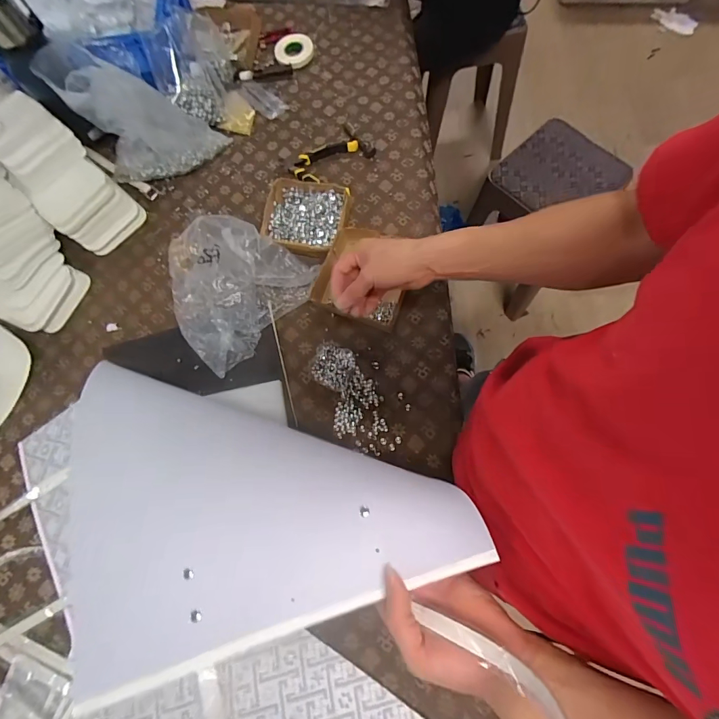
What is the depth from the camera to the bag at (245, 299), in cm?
67.4
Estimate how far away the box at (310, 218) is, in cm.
69.8
